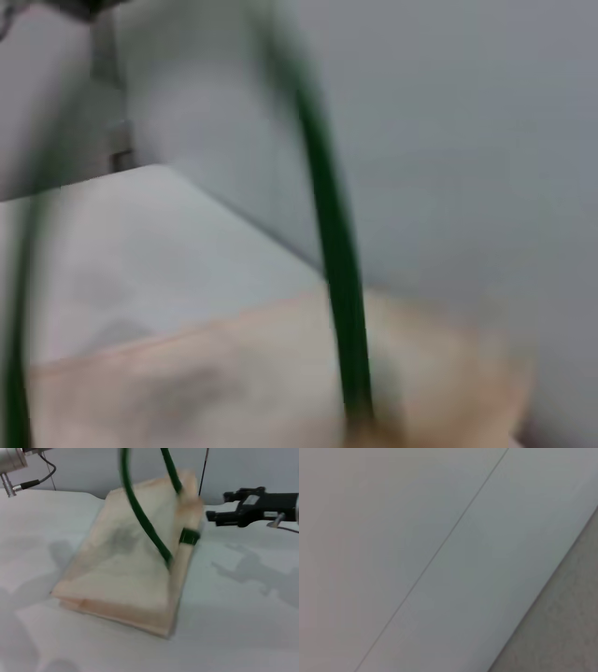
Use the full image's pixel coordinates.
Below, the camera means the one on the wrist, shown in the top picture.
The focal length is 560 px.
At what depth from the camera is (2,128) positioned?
0.811 m

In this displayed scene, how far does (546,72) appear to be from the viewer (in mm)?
333

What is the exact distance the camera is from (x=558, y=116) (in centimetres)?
33.4

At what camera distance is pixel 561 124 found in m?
0.334
